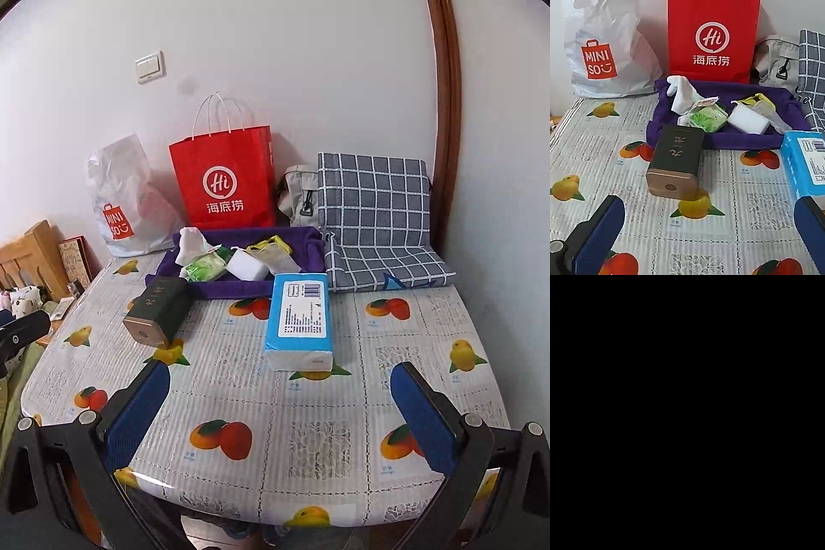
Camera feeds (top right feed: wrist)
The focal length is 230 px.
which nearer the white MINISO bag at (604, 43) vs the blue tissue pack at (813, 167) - The blue tissue pack.
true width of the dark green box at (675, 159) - 7.7 cm.
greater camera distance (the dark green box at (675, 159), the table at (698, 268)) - The dark green box.
